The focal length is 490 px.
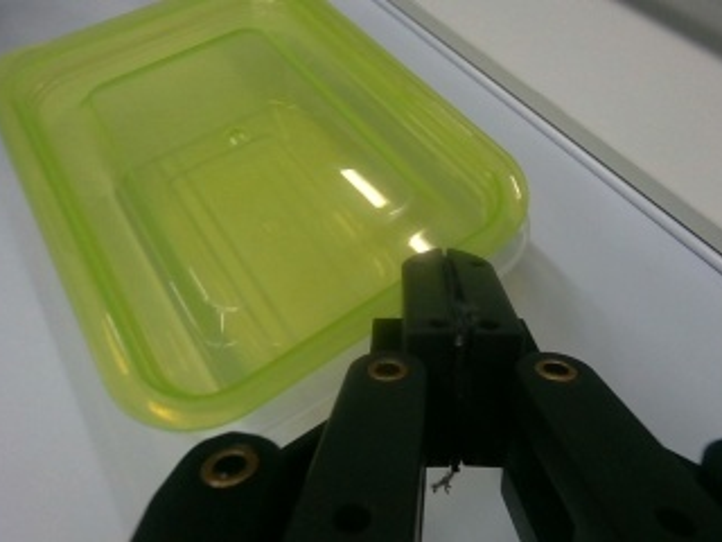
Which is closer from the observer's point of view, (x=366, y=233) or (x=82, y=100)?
(x=366, y=233)

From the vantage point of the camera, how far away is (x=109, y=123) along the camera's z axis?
0.218 m

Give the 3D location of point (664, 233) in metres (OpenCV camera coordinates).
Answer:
(0.111, -0.014, 0.171)

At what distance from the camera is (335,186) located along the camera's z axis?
0.192 metres

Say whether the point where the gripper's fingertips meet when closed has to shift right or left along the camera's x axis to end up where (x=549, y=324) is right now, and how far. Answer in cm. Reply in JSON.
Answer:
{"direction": "right", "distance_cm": 4.5}

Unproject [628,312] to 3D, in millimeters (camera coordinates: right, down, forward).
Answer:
(89, 14, 156)

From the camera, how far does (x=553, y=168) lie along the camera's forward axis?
19.1cm

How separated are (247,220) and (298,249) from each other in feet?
0.082

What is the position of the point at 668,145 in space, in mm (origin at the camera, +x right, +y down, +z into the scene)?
(115, -47, 175)

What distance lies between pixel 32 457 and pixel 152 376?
0.039 m

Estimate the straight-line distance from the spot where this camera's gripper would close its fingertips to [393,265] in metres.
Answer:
0.061

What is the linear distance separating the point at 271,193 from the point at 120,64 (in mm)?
100

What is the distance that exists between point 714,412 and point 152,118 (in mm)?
237

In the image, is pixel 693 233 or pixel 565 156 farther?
pixel 565 156

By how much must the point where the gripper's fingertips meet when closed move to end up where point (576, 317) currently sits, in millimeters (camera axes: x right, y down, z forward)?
(55, 9, 46)

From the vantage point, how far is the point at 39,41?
259 millimetres

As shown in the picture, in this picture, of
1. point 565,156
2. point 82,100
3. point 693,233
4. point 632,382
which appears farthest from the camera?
point 82,100

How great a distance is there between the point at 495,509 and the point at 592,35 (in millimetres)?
200

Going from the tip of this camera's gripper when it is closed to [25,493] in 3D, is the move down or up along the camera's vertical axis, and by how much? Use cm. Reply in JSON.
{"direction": "down", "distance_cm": 5.5}

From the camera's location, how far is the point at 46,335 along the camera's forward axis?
0.551ft

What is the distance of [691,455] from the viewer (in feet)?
0.430

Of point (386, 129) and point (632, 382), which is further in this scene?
point (386, 129)

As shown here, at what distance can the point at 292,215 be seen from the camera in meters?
0.187

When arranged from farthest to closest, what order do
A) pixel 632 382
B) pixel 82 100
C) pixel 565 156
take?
pixel 82 100
pixel 565 156
pixel 632 382

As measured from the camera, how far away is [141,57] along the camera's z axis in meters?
0.227

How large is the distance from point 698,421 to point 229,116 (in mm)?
207

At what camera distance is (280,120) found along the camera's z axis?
0.698 ft
